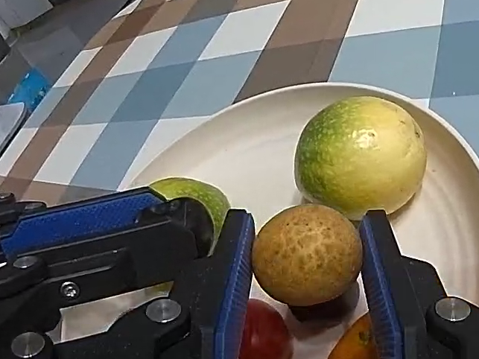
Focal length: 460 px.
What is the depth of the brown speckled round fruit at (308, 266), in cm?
12.0
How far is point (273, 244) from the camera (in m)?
0.112
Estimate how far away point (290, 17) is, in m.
0.353
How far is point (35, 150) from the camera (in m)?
0.391
